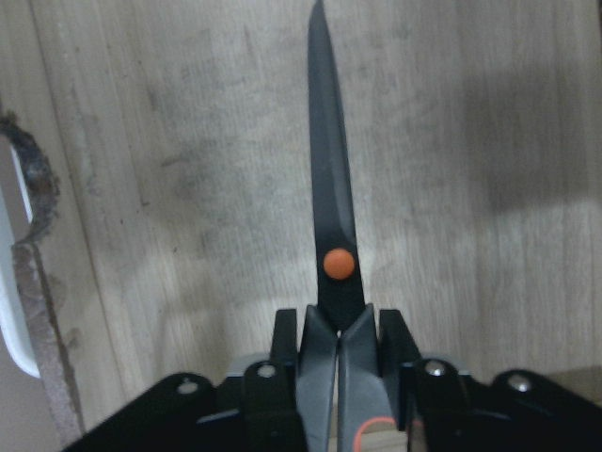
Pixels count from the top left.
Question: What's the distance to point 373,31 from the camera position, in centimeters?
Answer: It's about 19.6 cm away.

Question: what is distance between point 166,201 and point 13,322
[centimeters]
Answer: 8.1 cm or so.

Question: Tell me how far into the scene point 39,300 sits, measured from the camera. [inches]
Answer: Around 5.9 in.

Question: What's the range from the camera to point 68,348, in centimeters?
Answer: The depth is 15.6 cm.

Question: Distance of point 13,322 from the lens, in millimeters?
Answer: It's 184 mm away.

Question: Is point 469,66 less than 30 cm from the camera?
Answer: yes

